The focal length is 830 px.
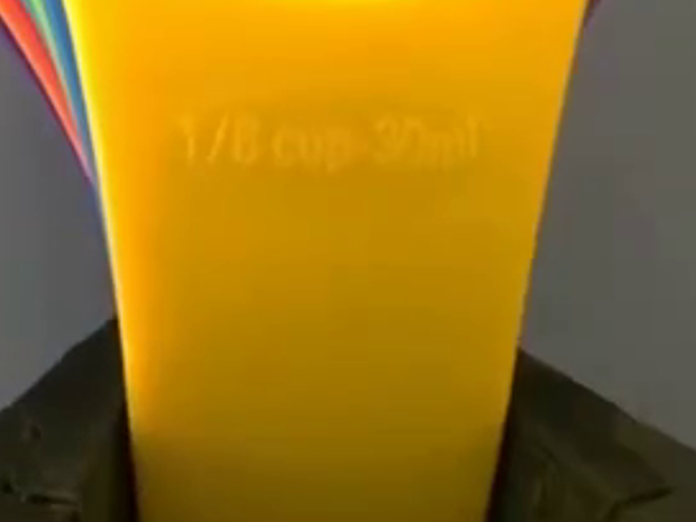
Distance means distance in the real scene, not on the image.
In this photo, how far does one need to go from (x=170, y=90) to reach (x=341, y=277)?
0.81 inches

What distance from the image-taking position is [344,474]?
78 mm

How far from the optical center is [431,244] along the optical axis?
0.069m

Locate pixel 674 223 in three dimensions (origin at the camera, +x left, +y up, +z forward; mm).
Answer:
(-49, 6, 136)

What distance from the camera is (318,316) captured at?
70mm

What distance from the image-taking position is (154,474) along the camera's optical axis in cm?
7.6

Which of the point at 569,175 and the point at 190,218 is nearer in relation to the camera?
the point at 190,218

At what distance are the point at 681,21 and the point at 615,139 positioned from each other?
0.080ft

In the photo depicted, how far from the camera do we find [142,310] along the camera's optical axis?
0.068 metres

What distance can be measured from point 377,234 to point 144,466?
0.100 ft

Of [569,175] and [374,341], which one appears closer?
[374,341]

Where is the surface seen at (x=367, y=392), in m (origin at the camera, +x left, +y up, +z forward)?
(-0.001, -0.011, 0.074)

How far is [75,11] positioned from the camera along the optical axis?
5.9 centimetres

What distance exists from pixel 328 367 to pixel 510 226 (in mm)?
19

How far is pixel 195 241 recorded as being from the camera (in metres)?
0.066

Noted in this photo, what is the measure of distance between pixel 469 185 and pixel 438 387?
1.9cm

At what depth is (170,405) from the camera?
0.237 ft

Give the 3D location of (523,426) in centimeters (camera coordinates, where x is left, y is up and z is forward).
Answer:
(-1.5, -1.4, 7.8)

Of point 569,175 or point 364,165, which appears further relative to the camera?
point 569,175

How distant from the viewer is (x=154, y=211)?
0.065 metres
